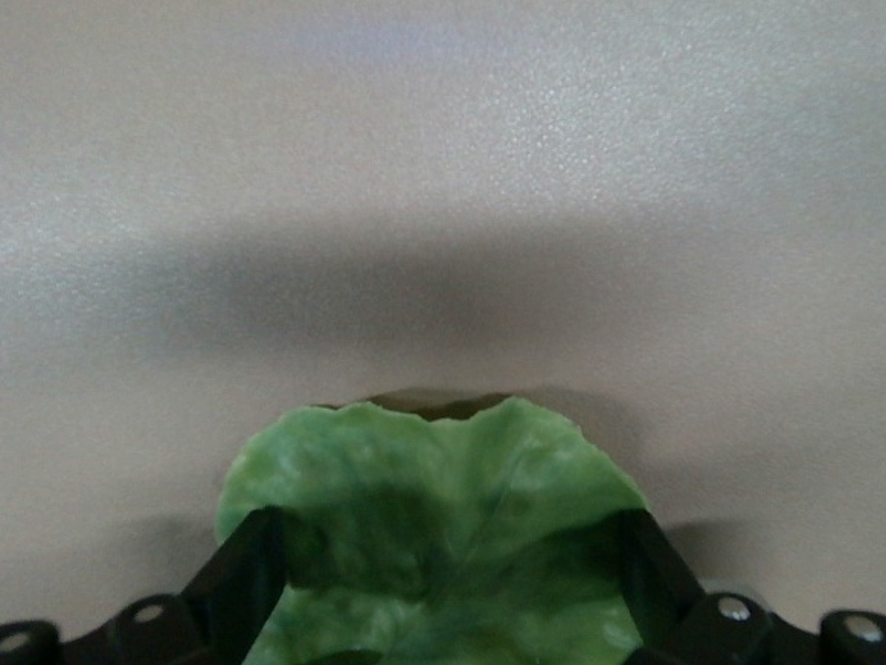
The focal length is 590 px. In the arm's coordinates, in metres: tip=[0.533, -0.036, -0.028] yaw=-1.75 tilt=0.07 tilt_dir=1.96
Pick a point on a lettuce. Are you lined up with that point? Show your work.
Lettuce: at (433, 545)
Spot straight below the gripper: (453, 517)
Gap right in the picture ≈ 0.000 m
Gap up in the picture ≈ 0.008 m (measured in the arm's xy plane; from this camera angle, the point appears below the landing spot)
Picture right, in the arm's axes = (cos(yaw), sin(yaw)) = (cos(-1.75), sin(-1.75)) = (-0.178, -0.984)
Picture up, in the arm's axes = (-sin(yaw), cos(yaw)) = (0.984, -0.178)
Move = gap right × picture right + gap up × picture up = 0.000 × (-0.178, -0.984) + 0.008 × (0.984, -0.178) = (0.008, -0.001) m
Goal = tip + move = (0.533, -0.036) + (0.008, -0.001) = (0.541, -0.037) m
Distance to move = √(0.008² + (-0.001)²) = 0.008 m
Lined up (within 0.02 m)? 0.008 < 0.02, so yes
